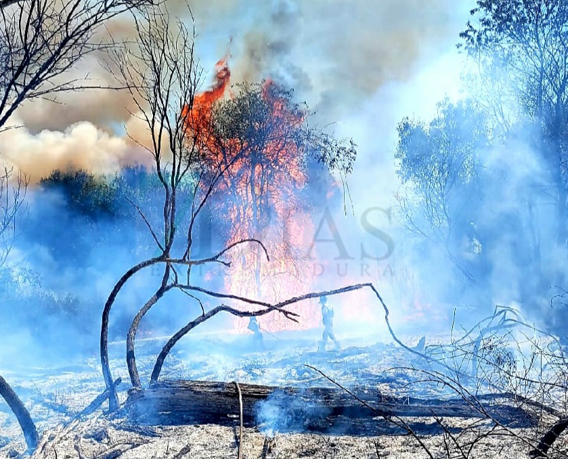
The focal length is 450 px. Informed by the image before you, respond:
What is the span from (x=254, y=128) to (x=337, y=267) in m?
10.7

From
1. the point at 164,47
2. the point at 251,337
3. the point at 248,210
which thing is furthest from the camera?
the point at 248,210

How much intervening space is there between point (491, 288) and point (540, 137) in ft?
24.0

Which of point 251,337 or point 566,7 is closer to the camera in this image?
point 566,7

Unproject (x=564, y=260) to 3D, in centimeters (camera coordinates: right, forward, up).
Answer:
(978, 1612, -107)

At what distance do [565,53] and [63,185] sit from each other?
21.5 meters

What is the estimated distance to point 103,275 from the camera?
20854 millimetres

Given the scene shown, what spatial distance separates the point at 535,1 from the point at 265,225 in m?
12.5

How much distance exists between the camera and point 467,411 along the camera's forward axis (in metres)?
5.05

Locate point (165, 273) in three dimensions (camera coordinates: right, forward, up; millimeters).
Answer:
(-1629, 6173, -608)

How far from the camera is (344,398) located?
5.19m

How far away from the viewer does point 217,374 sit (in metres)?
10.2

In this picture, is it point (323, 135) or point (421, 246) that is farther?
point (421, 246)

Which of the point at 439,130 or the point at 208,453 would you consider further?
the point at 439,130

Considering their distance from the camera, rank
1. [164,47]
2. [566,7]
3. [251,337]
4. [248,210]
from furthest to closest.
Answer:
[248,210]
[251,337]
[566,7]
[164,47]

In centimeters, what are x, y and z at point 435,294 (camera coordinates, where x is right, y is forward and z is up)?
(753, 2278, -325)

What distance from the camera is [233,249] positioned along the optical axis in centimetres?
2222

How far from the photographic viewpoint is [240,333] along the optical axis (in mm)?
19922

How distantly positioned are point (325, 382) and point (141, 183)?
18810mm

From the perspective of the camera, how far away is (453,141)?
709 inches

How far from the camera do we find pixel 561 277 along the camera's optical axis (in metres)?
16.0

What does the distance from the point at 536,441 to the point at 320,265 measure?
22419 mm

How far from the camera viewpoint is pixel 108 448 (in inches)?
178
